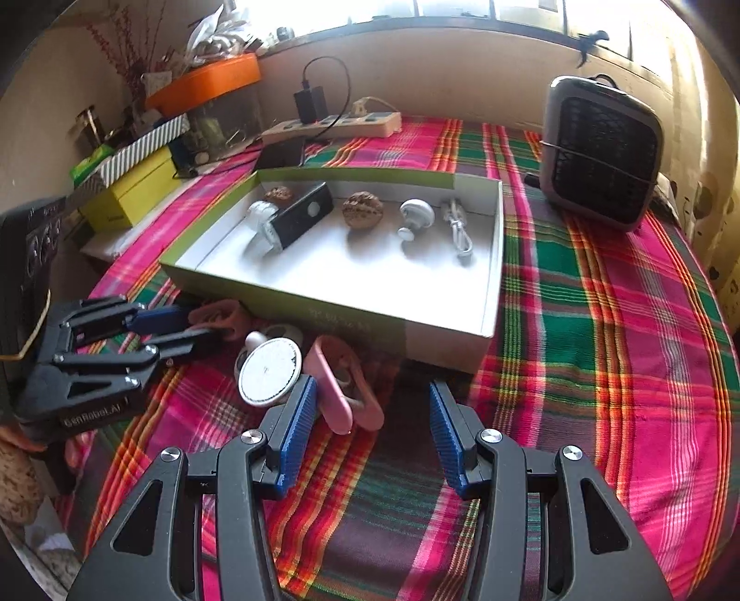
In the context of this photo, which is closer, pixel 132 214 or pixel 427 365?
pixel 427 365

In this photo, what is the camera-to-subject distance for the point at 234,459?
0.216 ft

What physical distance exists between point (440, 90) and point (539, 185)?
1.164ft

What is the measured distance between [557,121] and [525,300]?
164 mm

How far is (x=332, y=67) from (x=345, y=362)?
0.614m

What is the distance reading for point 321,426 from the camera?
13.1 cm

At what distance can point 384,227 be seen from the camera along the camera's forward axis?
219 millimetres

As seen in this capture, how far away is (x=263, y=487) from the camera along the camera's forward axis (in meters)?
0.064

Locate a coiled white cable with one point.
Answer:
[458,226]

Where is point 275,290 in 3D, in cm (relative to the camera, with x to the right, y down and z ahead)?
(-4.8, -1.0, 14.1)

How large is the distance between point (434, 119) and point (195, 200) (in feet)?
1.417

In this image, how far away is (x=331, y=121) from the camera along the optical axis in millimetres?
396

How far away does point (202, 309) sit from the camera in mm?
173

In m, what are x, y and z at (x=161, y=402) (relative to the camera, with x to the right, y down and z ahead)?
(-0.139, 0.062, 0.147)

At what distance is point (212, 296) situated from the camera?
18.4 centimetres

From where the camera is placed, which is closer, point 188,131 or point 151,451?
point 151,451

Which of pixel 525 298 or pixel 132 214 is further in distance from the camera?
pixel 132 214

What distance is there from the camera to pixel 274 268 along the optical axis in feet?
0.683
